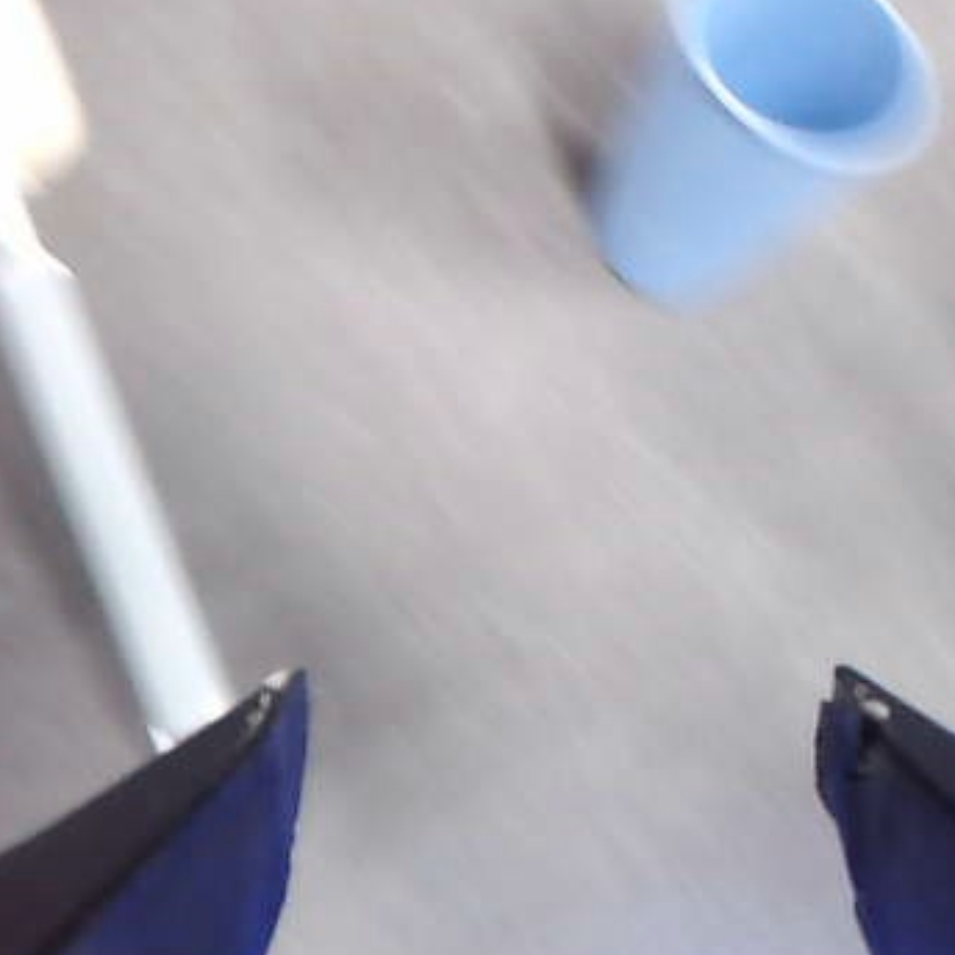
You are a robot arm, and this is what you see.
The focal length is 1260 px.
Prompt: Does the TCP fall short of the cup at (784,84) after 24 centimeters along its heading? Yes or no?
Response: yes

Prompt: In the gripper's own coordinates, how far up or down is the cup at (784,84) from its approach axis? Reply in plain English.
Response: In the gripper's frame, the vertical correction needed to align with the cup at (784,84) is 4.1 centimeters up.

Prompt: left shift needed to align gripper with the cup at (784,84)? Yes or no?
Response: no

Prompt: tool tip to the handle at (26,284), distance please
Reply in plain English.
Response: Measured from the fingertips, the handle at (26,284) is 28.7 centimeters away.

